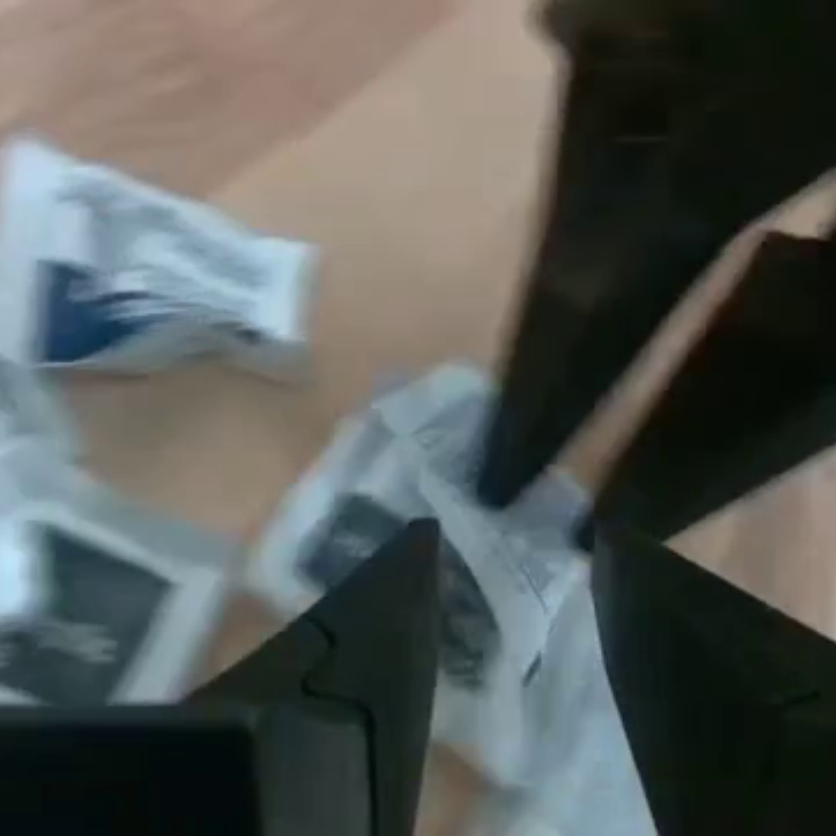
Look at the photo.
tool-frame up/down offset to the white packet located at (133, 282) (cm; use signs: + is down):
-3.5
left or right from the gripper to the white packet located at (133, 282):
left
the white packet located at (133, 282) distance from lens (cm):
11.4
